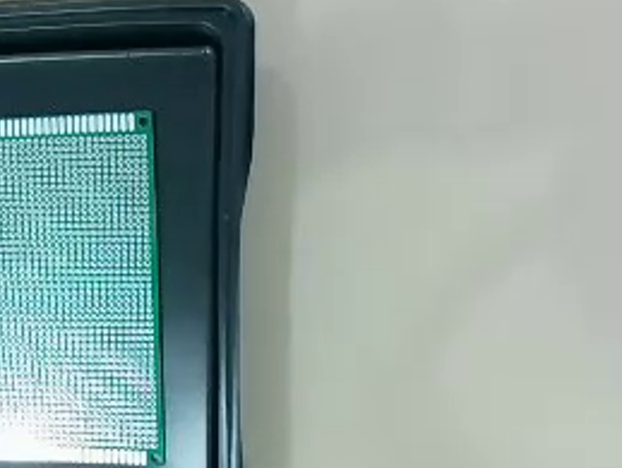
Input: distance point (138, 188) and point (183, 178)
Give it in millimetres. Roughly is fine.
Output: 15
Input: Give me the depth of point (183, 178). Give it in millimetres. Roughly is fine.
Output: 271
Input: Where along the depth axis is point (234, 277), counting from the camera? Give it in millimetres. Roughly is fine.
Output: 245
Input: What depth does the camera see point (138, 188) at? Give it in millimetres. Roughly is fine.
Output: 272
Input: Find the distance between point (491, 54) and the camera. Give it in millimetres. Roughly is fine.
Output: 266
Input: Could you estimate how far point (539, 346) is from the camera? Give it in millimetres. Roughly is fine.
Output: 279
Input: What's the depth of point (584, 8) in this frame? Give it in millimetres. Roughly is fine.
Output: 263
